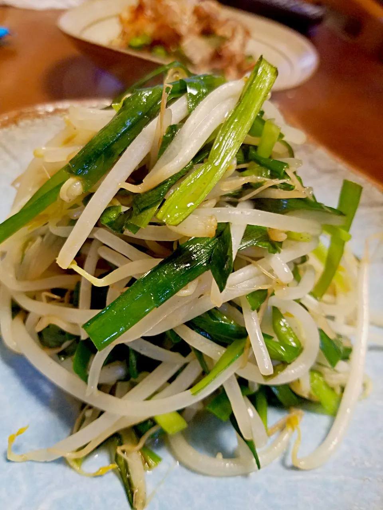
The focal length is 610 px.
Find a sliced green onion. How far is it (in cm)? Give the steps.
Pixel: (222, 147)
Opposite edges: (171, 224), (272, 66)
Apparent size = sqrt((272 - 171)**2 + (224 - 66)**2) = 188 px
Physical size ~ 4.3 cm
Depth = focal length * physical size / apparent size = 610 * 4.3 / 188 = 14.0 cm
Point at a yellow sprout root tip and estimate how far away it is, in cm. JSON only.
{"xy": [10, 444], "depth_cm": 14.2}
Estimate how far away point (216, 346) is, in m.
0.148
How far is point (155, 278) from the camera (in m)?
0.133
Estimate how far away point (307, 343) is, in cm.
15.9
